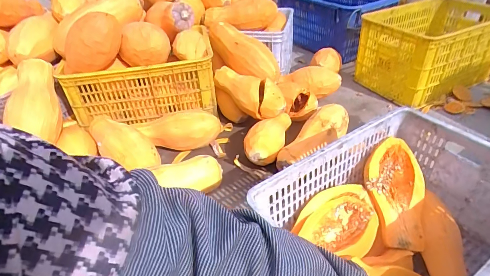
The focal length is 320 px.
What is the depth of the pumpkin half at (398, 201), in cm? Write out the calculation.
Opposite edges: (382, 141), (419, 252)
Physical span ≈ 28.6 cm
Span in pixels = √((419 − 382)² + (252 − 141)²) = 117 px
Distance = focal length × physical span / span in pixels = 320 × 28.6 / 117 = 78.2 cm
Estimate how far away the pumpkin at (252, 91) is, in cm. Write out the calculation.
Opposite edges: (214, 84), (286, 105)
Physical span ≈ 26.2 cm
Span in pixels = √((286 − 214)² + (105 − 84)²) = 75 px
Distance = focal length × physical span / span in pixels = 320 × 26.2 / 75 = 111.8 cm
